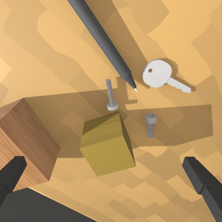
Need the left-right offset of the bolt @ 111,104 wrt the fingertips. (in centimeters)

0.7 cm right

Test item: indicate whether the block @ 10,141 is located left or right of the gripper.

left

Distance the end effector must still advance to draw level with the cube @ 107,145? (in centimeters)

roughly 3.9 cm

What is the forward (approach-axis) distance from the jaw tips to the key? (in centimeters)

roughly 7.8 cm

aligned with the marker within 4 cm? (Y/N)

N

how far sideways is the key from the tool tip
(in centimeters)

5.7 cm right

